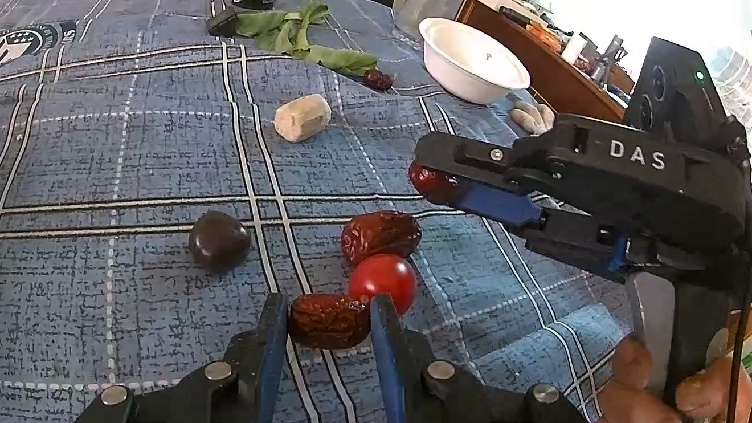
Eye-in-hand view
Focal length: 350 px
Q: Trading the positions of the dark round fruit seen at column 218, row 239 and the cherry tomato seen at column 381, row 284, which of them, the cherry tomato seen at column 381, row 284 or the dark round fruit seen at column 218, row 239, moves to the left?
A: The cherry tomato.
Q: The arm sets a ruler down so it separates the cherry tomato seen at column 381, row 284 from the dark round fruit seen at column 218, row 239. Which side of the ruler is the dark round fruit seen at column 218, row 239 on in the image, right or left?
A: Left.
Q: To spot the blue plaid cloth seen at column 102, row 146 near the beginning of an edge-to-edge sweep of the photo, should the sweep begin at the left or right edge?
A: Left.
